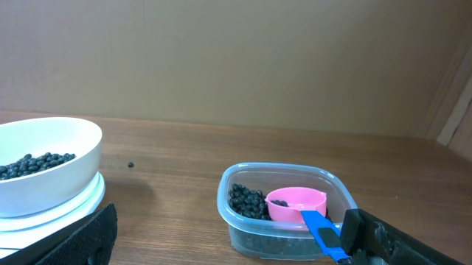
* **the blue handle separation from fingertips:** 17 cm
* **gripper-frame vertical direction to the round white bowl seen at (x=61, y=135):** down
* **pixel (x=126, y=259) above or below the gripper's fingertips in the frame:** below
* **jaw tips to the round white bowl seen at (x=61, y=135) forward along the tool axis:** 26 cm
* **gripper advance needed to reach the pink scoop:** 19 cm
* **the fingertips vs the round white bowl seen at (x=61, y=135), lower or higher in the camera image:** lower
